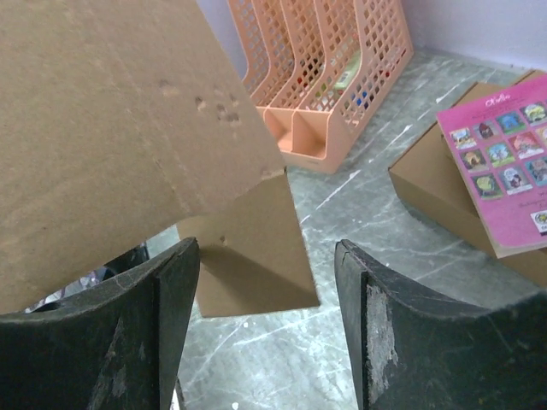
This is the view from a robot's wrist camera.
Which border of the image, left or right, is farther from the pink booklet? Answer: left
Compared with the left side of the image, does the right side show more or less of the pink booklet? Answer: more
